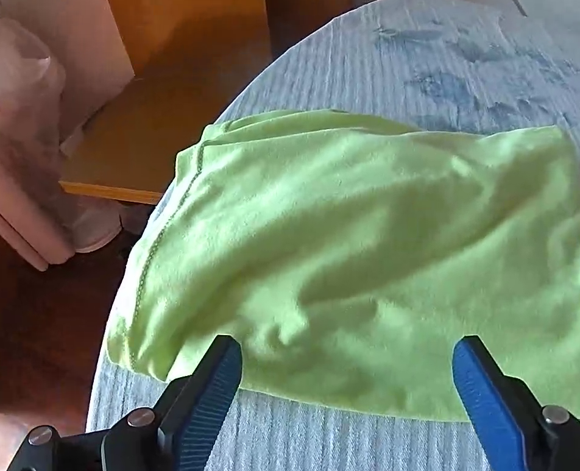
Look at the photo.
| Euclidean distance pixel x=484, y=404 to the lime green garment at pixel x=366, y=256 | 0.108 meters |
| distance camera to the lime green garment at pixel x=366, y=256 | 0.184 meters |
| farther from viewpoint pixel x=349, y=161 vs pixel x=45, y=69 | pixel x=45, y=69 |
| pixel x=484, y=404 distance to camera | 0.083 meters |
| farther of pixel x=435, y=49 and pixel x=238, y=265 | pixel x=435, y=49 |
